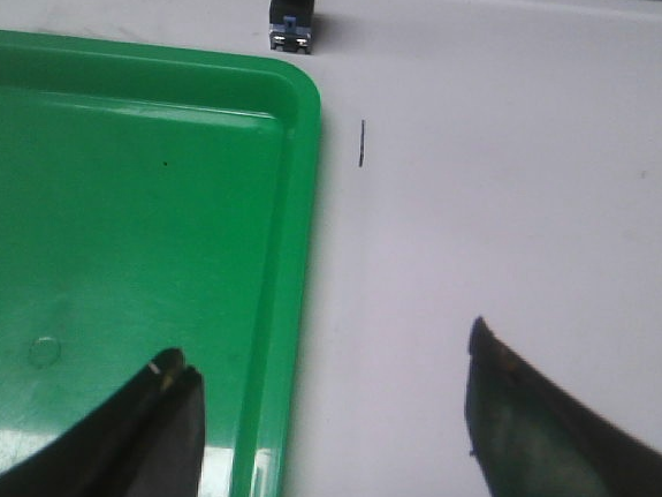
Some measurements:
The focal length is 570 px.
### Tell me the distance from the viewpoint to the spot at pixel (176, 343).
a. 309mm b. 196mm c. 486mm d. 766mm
a

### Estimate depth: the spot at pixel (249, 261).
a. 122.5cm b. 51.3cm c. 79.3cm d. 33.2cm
d

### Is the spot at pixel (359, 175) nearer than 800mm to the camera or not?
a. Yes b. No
a

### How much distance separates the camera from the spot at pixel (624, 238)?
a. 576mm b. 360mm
b

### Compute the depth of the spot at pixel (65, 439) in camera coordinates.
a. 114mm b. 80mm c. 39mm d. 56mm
b

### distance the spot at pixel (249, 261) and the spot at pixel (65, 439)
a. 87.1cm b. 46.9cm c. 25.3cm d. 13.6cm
c

